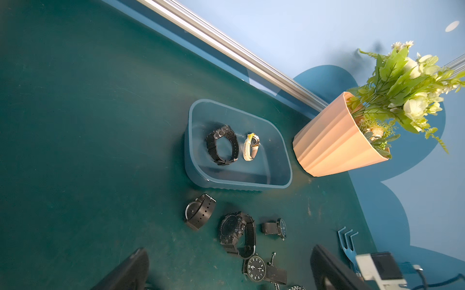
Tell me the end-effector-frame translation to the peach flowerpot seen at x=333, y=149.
right: 0.266 m; down: 0.097 m; forward: 0.314 m
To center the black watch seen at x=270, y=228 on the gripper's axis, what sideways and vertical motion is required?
right: 0.081 m; down: 0.190 m
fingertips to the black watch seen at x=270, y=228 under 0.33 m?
yep
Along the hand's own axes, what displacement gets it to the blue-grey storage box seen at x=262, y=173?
right: 0.078 m; down: 0.135 m; forward: 0.267 m
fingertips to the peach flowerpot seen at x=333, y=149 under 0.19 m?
nope
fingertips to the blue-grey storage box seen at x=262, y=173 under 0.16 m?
nope
